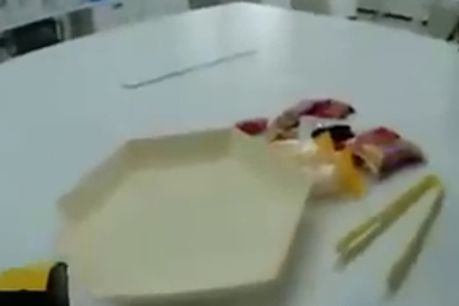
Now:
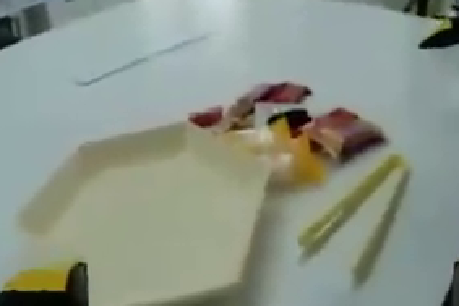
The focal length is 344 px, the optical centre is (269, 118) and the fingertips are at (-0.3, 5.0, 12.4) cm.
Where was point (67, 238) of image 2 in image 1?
[106, 227]
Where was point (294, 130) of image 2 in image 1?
[337, 144]
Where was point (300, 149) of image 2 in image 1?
[343, 162]
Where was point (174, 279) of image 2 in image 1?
[211, 273]
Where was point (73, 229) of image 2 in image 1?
[113, 219]
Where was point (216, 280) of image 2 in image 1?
[254, 276]
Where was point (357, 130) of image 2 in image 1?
[398, 148]
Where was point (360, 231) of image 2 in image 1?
[395, 243]
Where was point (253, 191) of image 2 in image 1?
[295, 198]
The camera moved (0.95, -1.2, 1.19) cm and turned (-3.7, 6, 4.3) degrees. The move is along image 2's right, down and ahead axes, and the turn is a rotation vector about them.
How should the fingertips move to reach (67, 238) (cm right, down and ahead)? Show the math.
Same point in image 1: (106, 227)
Lens distortion: too large to triangulate
Depth ≈ 23.8 cm
Right of the camera ≈ -16.9 cm
Down from the camera ≈ 10.0 cm
From the fingertips = (right, down, depth) − fingertips = (-16.9, 10.0, 23.8) − (-0.3, 5.0, 12.4) = (-16.6, 5.0, 11.4) cm
Between the fingers? no
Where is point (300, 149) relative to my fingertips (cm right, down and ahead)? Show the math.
Same point in image 1: (343, 162)
Lens distortion: small
Corrected for the turn = (343, 162) rotated by (3.7, -6, -4.3) degrees = (308, 135)
Disparity in y = 135 − 149 = -14 px
Pixels from centre = 135 − 118 = 17 px
Depth = (focal length × move down − pixels from centre × move ahead) ÷ disparity = (344 × (-1.2) − 17 × 1.19) ÷ (-14) = (-412.8 − 20.23) ÷ (-14) = -433.03 ÷ (-14) = 30.9 cm
Right of the camera = (x − centre x) × depth ÷ focal length = (300 − 269) × 30.9 ÷ 344 = 2.8 cm
Down from the camera = (y − centre y) × depth ÷ focal length = (149 − 118) × 30.9 ÷ 344 = 2.8 cm
From the fingertips = (right, down, depth) − fingertips = (2.8, 2.8, 30.9) − (-0.3, 5.0, 12.4) = (3.1, -2.2, 18.5) cm
Between the fingers? no
